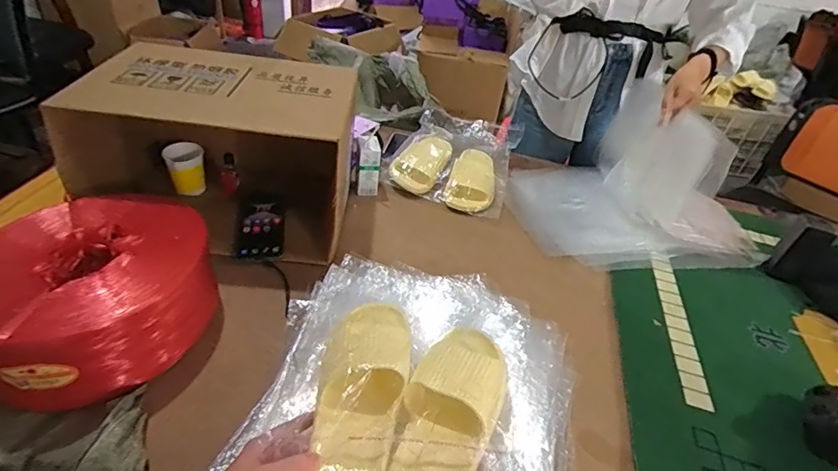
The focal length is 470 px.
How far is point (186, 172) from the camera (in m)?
0.808
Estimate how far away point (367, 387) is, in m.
0.502
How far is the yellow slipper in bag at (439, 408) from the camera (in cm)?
54.0
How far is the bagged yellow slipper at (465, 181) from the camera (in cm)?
103.7
